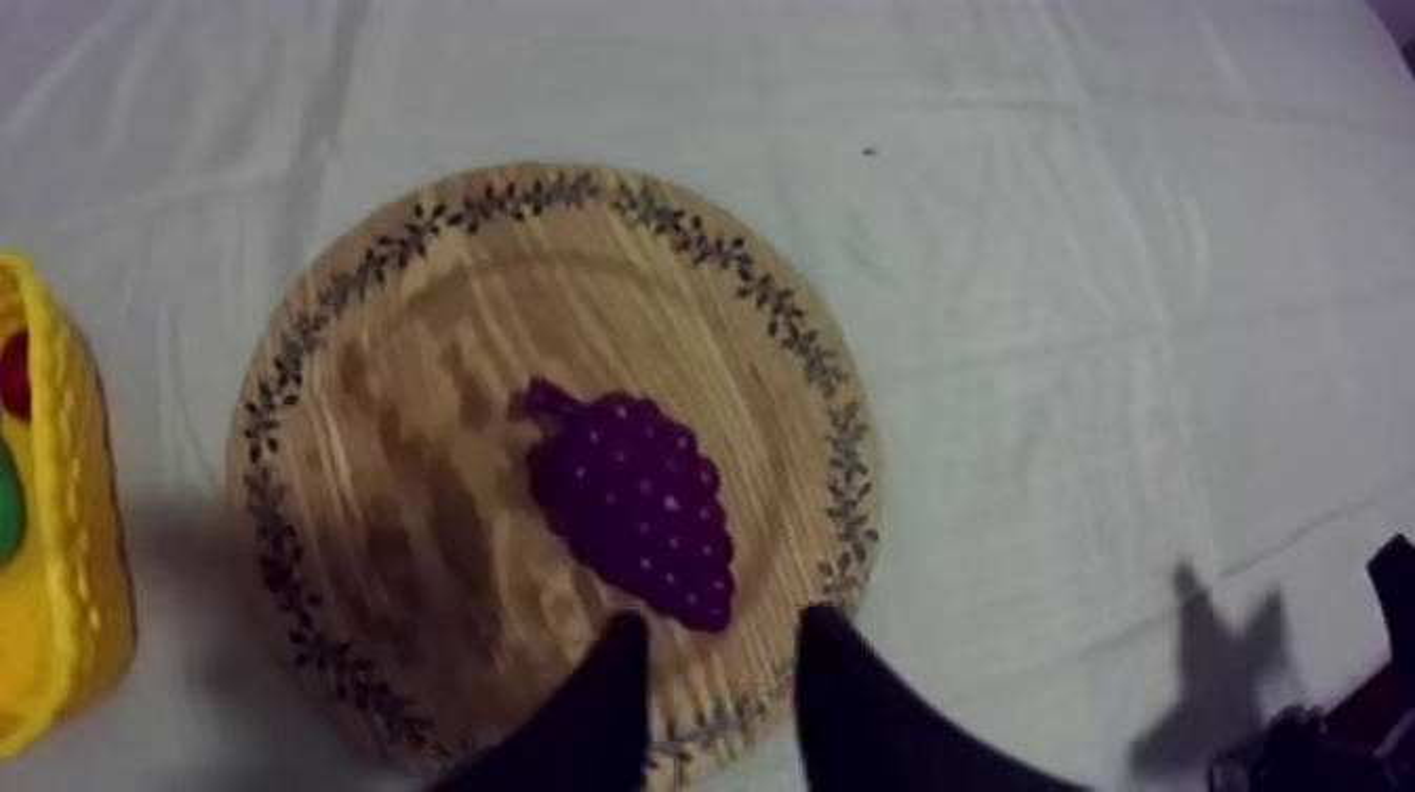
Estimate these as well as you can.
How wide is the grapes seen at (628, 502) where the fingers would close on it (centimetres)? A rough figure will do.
Somewhere near 8 centimetres.
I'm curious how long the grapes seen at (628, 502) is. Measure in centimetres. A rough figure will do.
Maybe 14 centimetres.
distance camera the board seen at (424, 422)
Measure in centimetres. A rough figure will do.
Its depth is about 39 centimetres.
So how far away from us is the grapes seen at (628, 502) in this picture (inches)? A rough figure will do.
I'd say 15 inches.
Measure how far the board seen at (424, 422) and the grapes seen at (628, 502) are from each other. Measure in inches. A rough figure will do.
Just about 4 inches.
